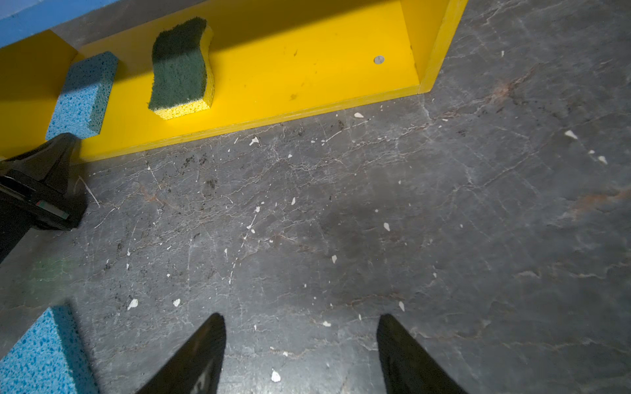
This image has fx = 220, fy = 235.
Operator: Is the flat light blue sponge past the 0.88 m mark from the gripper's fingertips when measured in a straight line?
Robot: No
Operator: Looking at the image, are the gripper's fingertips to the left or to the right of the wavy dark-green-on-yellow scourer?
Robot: Right
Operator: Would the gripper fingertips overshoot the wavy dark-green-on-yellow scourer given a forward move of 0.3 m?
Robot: Yes
